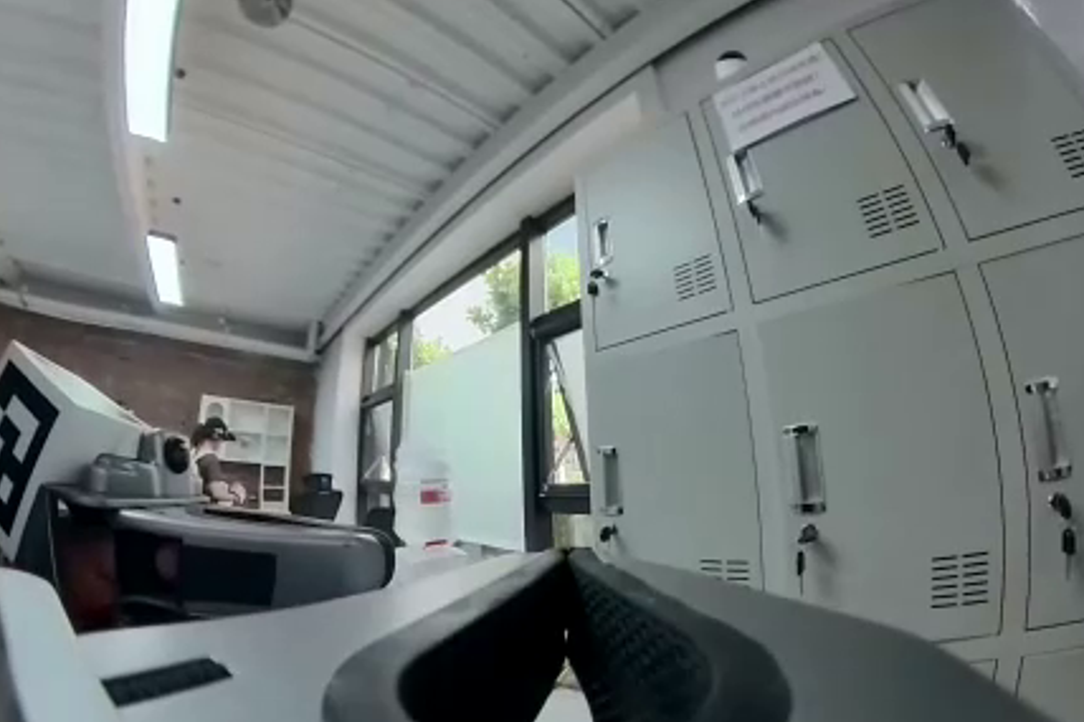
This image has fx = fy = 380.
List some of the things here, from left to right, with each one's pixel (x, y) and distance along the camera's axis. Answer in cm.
1. white shelf: [264, 431], 348.3 cm
2. black office chair: [325, 505], 271.0 cm
3. grey metal locker: [652, 254], 64.5 cm
4. grey metal locker: [669, 426], 55.3 cm
5. white paper sign: [809, 82], 47.8 cm
6. grey metal locker: [829, 196], 45.0 cm

